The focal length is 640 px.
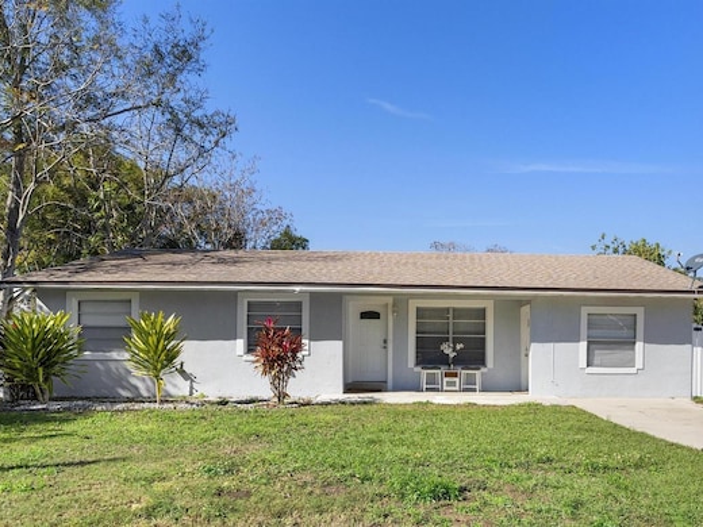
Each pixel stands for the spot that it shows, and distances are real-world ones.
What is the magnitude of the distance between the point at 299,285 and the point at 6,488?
25.9 ft

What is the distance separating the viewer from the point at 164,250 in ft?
59.0

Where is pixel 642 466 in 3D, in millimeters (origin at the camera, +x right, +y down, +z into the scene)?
(3358, 2346, 7224)

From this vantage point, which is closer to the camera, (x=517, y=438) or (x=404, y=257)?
(x=517, y=438)

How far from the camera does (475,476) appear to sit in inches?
262

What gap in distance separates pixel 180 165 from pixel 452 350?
48.6 feet

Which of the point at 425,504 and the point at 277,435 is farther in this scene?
the point at 277,435

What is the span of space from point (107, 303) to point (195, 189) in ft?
53.2

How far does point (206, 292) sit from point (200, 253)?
133 inches

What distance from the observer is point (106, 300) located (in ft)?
46.8

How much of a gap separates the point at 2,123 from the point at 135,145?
395 centimetres

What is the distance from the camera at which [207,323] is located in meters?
14.1

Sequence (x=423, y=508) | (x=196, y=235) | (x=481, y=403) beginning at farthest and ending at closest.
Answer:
1. (x=196, y=235)
2. (x=481, y=403)
3. (x=423, y=508)

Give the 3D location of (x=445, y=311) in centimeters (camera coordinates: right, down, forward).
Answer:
(222, 113, 1501)

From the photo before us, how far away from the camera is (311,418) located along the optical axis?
10.6 metres

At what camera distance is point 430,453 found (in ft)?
25.3

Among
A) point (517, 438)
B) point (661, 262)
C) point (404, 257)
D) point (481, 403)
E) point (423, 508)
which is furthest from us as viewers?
point (661, 262)

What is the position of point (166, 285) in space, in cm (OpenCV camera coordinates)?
(-389, 47, 1367)

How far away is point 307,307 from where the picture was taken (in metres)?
14.1

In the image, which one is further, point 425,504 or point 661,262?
point 661,262

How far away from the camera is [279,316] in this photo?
46.8 ft

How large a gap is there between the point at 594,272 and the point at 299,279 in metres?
7.09

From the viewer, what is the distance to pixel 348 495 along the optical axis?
235 inches
